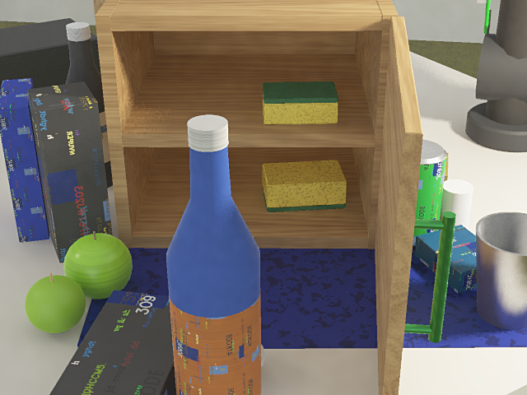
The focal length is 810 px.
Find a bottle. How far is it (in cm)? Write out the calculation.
Location: (214, 277)
Edges: (166, 256), (259, 254)
Span in the image = √((259 - 166)² + (256 - 254)²) = 93 px
Real span ≈ 7.4 cm
Depth = focal length × real span / span in the image = 810 × 7.4 / 93 = 64.5 cm
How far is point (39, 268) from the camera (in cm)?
97.5
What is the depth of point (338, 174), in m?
1.063
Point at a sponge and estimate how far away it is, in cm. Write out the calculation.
Location: (304, 186)
Edges: (262, 188), (345, 183)
Span in the image = √((345 - 262)² + (188 - 183)²) = 83 px
Real span ≈ 10.8 cm
Depth = focal length × real span / span in the image = 810 × 10.8 / 83 = 105.4 cm
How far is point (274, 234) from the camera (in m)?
1.007
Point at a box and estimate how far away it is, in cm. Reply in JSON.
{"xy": [70, 163], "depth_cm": 93.1}
